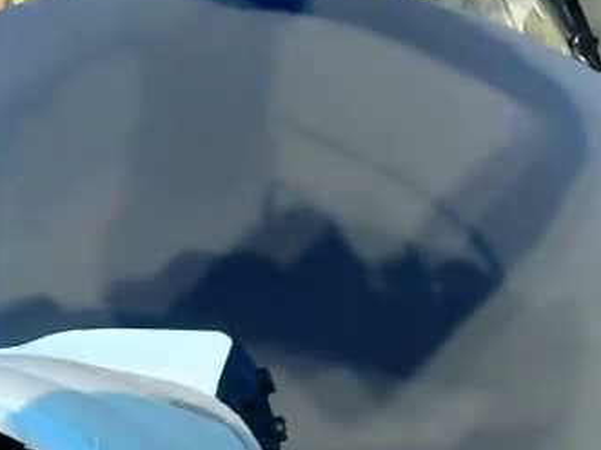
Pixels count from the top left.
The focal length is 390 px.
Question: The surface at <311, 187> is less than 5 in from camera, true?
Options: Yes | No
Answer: No

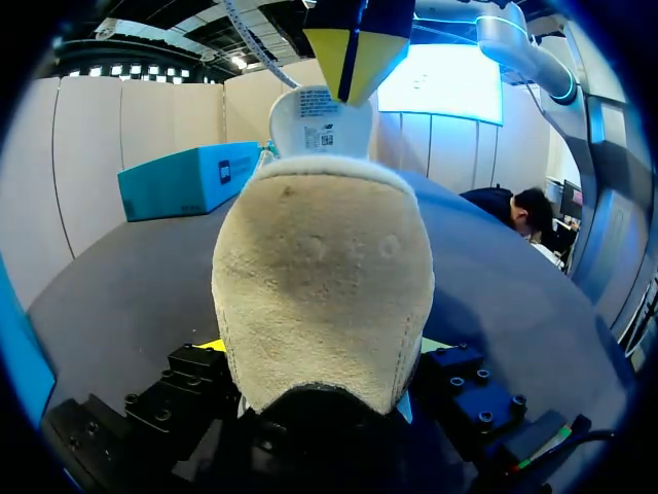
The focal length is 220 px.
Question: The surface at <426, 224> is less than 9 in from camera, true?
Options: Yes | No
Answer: No

